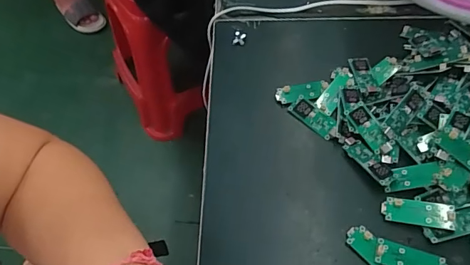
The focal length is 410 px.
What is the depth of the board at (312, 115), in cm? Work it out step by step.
Opposite edges: (292, 103), (335, 136)
Actual size ≈ 4.9 cm
Size in pixels = √((335 − 292)² + (136 − 103)²) = 54 px
Depth = focal length × actual size / size in pixels = 410 × 4.9 / 54 = 37.2 cm
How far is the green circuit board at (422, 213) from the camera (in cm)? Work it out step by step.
Opposite edges: (380, 207), (455, 218)
Actual size ≈ 5.7 cm
Size in pixels = √((455 − 380)² + (218 − 207)²) = 76 px
Depth = focal length × actual size / size in pixels = 410 × 5.7 / 76 = 30.8 cm
